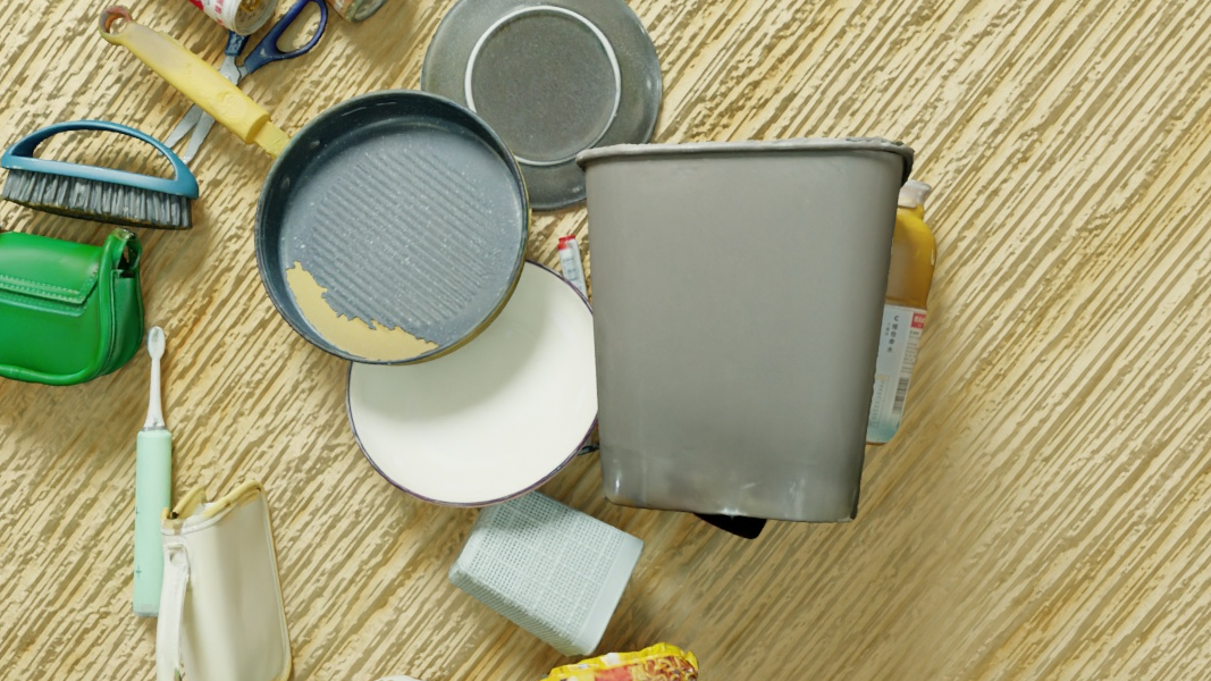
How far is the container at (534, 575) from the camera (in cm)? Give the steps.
Opposite edges: (470, 533), (618, 603)
True size across the line of sight ≈ 11.9 cm
Size in the image = √((618 - 470)² + (603 - 533)²) = 164 px
Focal length ≈ 1040 px
Distance from the camera = focal length × true size / size in the image = 1040 × 11.9 / 164 = 75.5 cm
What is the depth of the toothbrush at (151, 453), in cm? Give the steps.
Opposite edges: (158, 327), (149, 617)
True size across the line of sight ≈ 22.1 cm
Size in the image = √((158 - 149)² + (617 - 327)²) = 290 px
Distance from the camera = focal length × true size / size in the image = 1040 × 22.1 / 290 = 79.3 cm
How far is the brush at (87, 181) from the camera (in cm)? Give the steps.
Opposite edges: (2, 155), (198, 187)
True size across the line of sight ≈ 14.5 cm
Size in the image = √((198 - 2)² + (187 - 155)²) = 199 px
Distance from the camera = focal length × true size / size in the image = 1040 × 14.5 / 199 = 75.8 cm
